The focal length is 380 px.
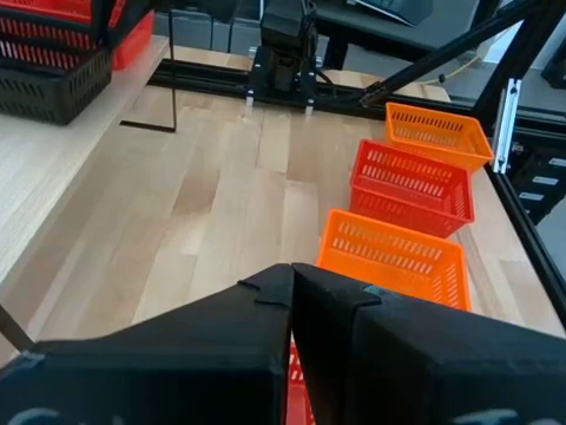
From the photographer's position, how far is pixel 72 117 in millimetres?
331

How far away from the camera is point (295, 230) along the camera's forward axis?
0.491 m

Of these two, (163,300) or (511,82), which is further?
(511,82)

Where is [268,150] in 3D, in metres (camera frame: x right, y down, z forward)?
(-0.024, -0.097, 0.603)

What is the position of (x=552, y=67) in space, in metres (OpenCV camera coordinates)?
(2.260, -1.215, 3.356)

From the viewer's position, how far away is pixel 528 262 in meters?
0.525

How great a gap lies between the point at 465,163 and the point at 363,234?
0.248m

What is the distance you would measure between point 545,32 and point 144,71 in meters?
0.600

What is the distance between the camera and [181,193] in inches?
19.82

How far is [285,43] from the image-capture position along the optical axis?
0.612 meters

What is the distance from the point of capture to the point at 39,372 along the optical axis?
0.035 m

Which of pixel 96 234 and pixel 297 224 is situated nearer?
pixel 96 234

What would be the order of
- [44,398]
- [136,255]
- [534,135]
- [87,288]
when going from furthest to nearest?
[534,135], [136,255], [87,288], [44,398]

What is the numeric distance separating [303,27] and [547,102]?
311.9cm

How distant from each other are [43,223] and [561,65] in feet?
13.444

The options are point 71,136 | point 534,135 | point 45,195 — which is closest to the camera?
point 45,195

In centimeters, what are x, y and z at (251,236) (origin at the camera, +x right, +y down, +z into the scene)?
(-4.0, 3.0, 47.2)

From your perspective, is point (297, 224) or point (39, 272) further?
point (297, 224)

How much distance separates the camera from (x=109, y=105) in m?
0.362

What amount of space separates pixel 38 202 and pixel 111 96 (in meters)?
0.156

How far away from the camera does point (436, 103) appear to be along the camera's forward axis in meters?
0.766

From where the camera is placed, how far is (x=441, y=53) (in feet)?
2.116

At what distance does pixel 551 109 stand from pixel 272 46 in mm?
3033
